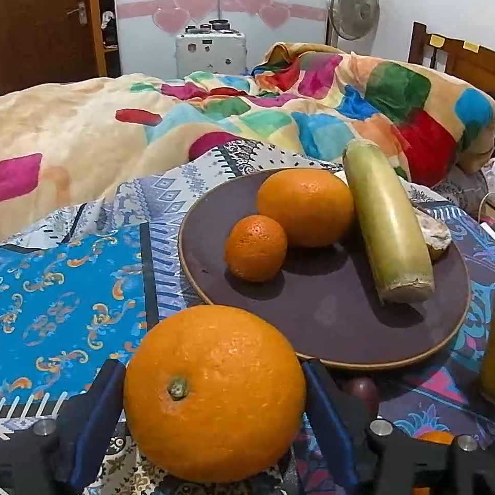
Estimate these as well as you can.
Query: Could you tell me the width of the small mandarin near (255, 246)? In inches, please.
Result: 1.3in
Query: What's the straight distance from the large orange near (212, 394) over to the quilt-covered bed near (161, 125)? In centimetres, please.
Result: 42.2cm
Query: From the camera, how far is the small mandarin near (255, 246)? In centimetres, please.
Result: 16.2cm
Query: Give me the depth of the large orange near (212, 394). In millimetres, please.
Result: 87mm
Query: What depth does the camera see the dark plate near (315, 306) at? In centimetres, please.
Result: 16.9cm
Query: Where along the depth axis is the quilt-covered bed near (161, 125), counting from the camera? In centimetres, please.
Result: 41.2cm
